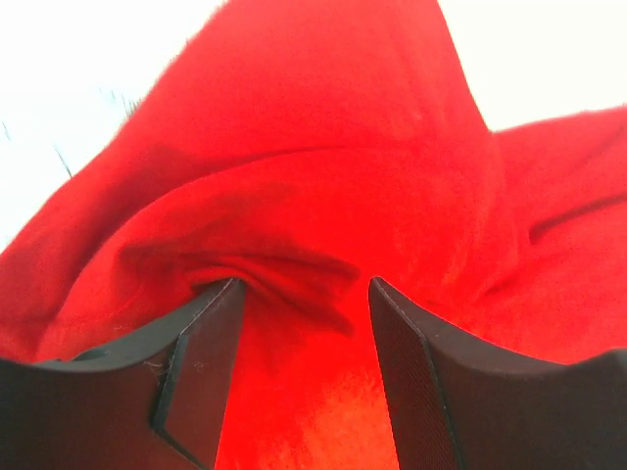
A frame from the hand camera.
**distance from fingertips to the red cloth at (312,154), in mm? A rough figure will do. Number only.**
50

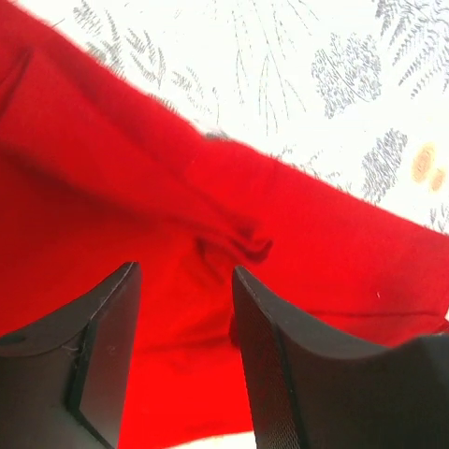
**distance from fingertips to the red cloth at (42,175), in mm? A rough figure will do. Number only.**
69

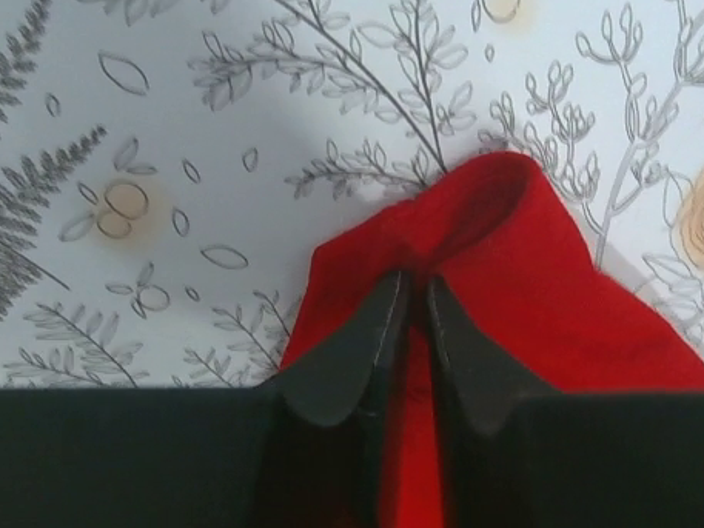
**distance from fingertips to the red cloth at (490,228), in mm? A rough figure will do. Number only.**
26

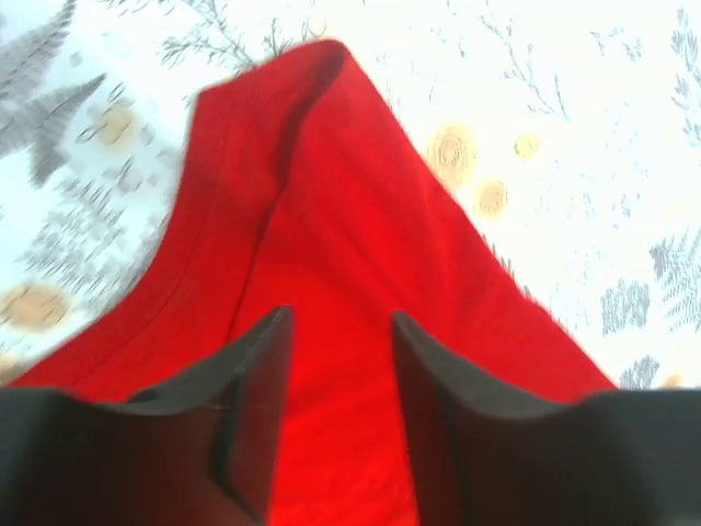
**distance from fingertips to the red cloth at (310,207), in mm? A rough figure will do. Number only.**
71

